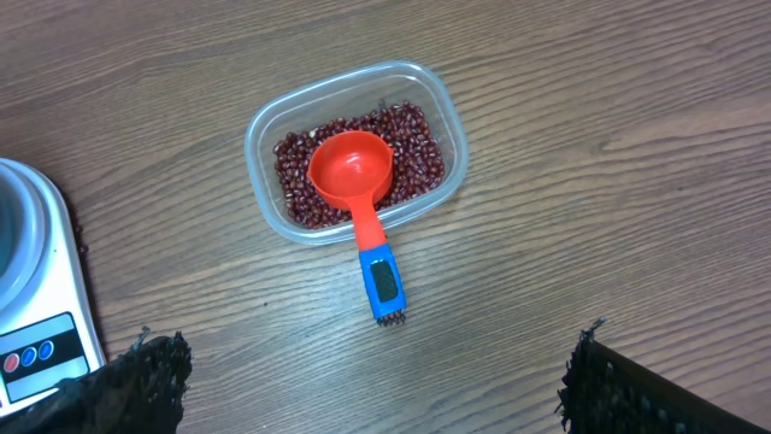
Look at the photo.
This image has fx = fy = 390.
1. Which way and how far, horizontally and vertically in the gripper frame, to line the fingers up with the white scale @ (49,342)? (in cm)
left by 27.5 / down by 15.7
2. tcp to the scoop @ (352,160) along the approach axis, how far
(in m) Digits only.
0.240
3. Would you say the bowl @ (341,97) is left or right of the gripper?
left
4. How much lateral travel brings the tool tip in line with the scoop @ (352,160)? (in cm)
left by 2.6
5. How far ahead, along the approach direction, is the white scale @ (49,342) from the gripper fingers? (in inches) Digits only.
6.8
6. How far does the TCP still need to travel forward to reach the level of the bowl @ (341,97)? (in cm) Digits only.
24.6
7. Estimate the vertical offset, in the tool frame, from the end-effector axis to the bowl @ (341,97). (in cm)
up by 2.8
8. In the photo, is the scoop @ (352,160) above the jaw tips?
yes
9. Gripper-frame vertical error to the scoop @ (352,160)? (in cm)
down by 2.2
